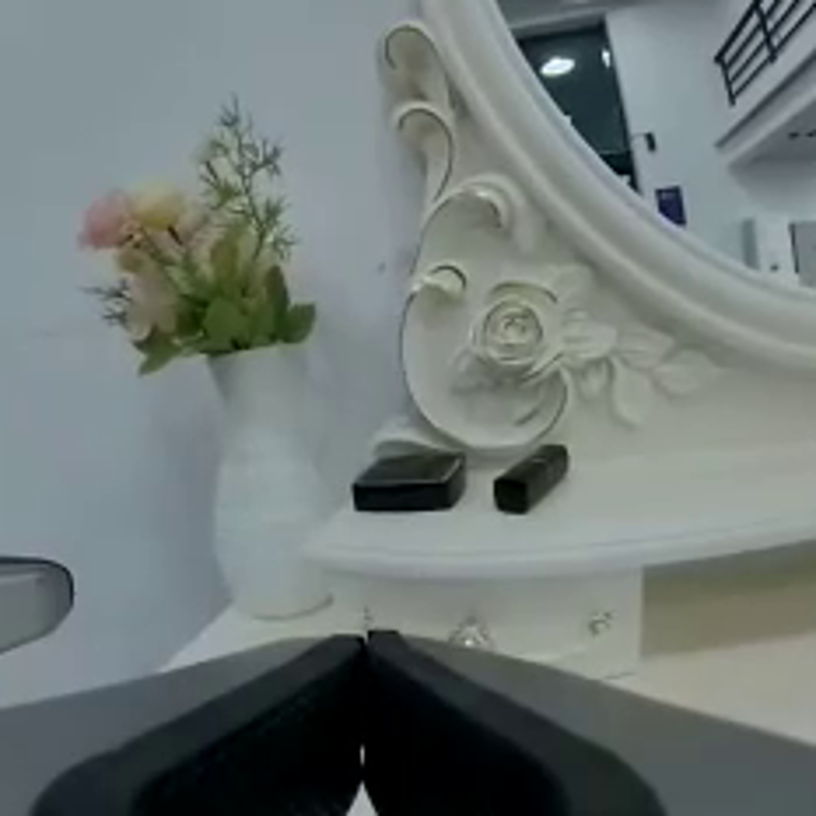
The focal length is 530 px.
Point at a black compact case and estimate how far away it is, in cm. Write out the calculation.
Position in the image: (408, 481)
Endpoints: (355, 481), (464, 481)
Size in pixels = 464 − 355 = 109 px
Physical size ≈ 6.7 cm
Distance = focal length × physical size / size in pixels = 530 × 6.7 / 109 = 32.6 cm
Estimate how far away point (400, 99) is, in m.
0.368
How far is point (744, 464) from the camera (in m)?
0.302
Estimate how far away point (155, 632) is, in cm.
55.9
